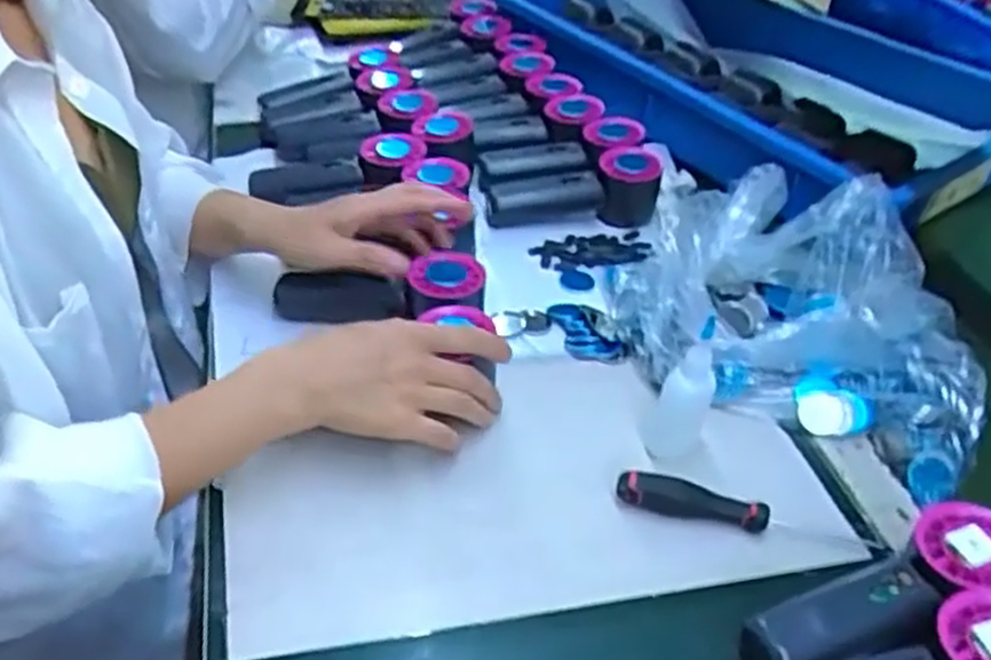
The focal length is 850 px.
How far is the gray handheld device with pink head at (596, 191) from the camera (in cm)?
76.6
